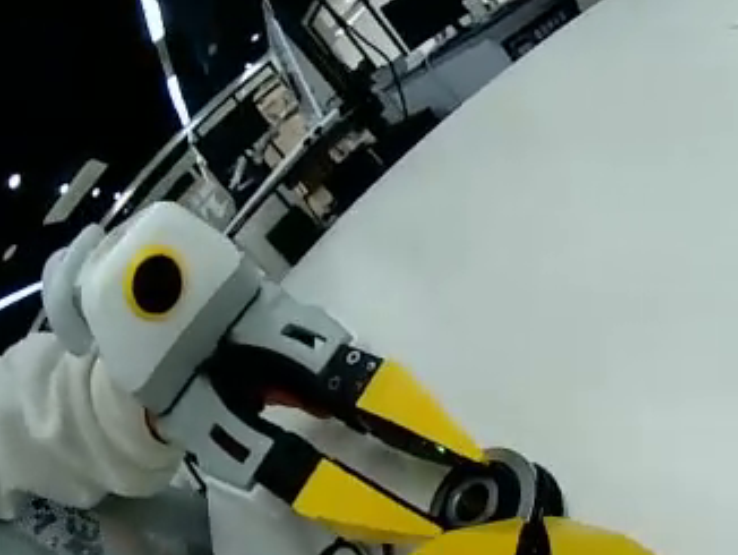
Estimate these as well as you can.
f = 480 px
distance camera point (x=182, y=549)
I'd estimate 30.1 cm.
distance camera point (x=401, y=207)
I'd estimate 48.9 cm.
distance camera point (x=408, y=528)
I'd estimate 13.4 cm.
